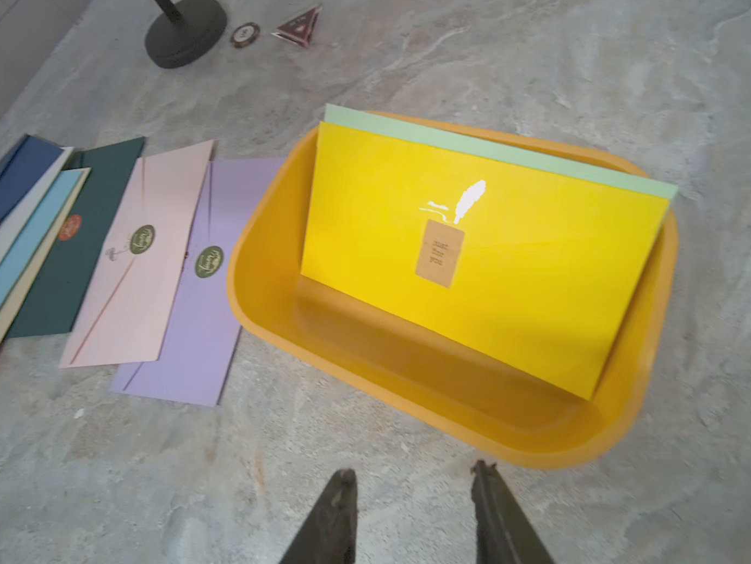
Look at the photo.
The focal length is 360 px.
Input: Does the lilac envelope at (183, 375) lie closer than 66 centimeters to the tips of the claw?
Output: Yes.
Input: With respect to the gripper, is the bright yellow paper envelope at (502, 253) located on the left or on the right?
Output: Right.
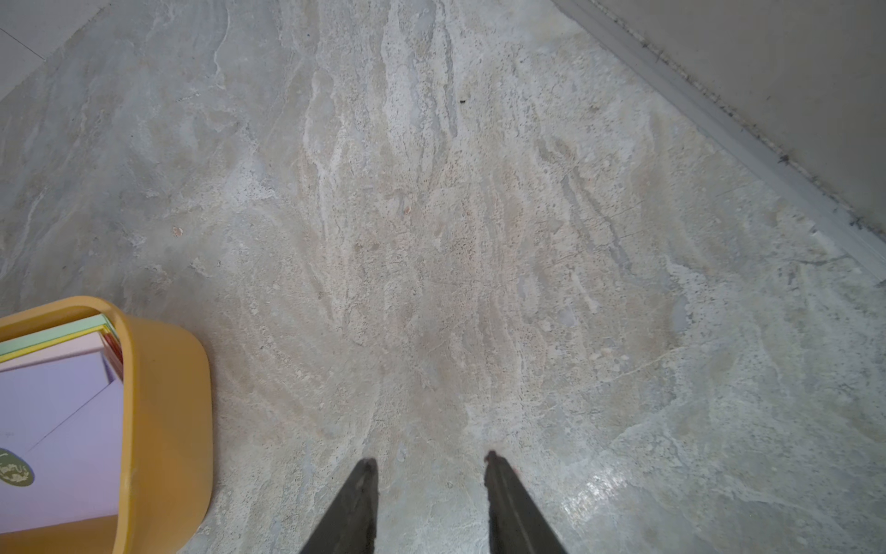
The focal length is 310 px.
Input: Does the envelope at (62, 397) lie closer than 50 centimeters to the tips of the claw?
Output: Yes.
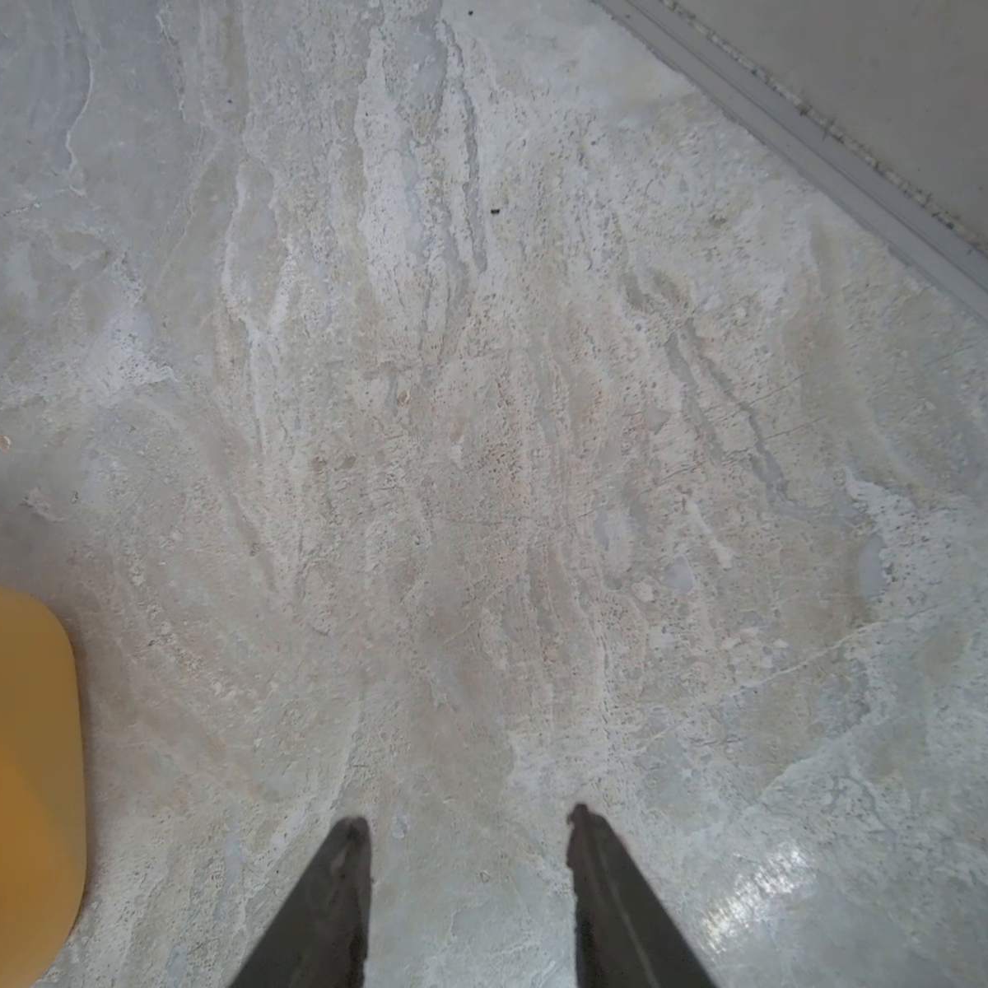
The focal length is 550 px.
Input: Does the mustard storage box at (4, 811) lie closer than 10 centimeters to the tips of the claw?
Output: No.
